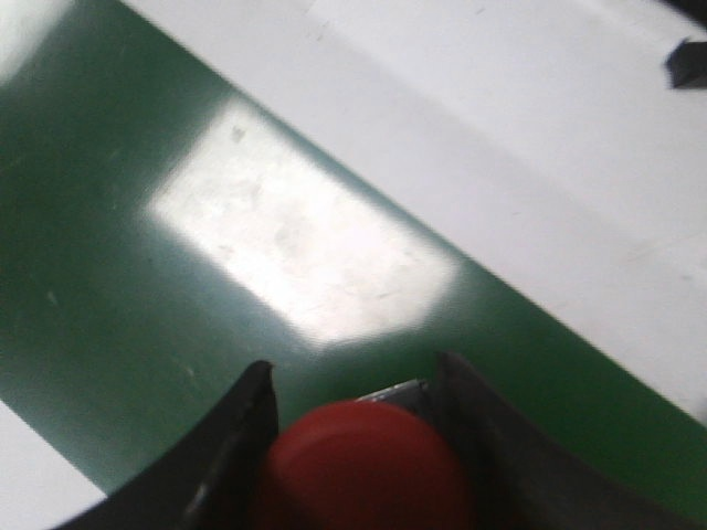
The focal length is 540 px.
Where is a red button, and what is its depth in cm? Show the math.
Position in the image: (370, 465)
Opposite edges: (264, 465), (461, 465)
Span in the image = 461 − 264 = 197 px
Physical span ≈ 3.3 cm
Distance = focal length × physical span ÷ span in the image = 540 × 3.3 ÷ 197 = 9.0 cm
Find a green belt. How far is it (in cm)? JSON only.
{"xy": [134, 332], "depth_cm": 20.5}
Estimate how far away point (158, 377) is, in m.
0.202
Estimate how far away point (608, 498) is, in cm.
6.4
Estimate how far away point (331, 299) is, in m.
0.205
